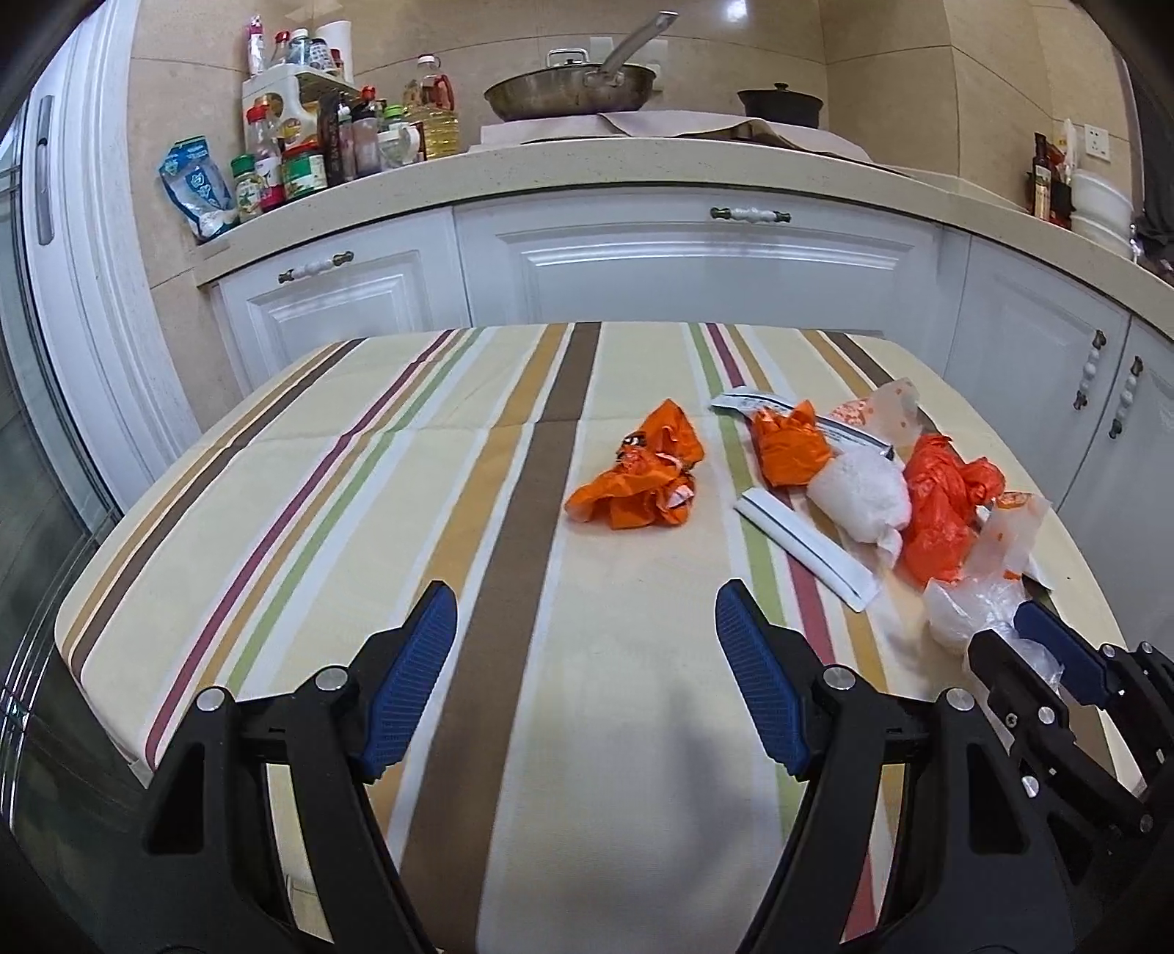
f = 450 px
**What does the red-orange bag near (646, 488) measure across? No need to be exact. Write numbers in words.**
six centimetres

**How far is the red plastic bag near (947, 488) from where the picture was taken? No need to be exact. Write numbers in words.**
seventeen centimetres

